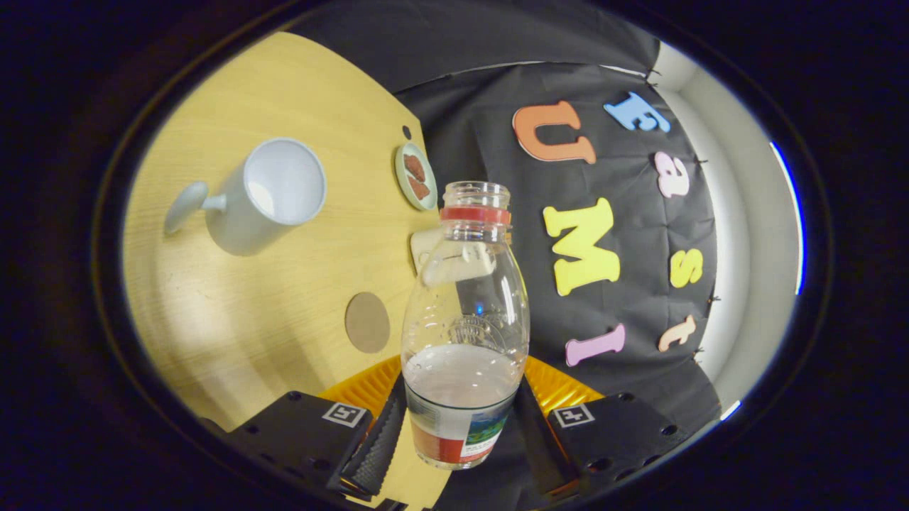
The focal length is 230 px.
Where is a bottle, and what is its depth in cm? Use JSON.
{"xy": [465, 334], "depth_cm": 8.8}
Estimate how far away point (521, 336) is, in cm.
9.5
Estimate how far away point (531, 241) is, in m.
0.767
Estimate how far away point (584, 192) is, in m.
0.715
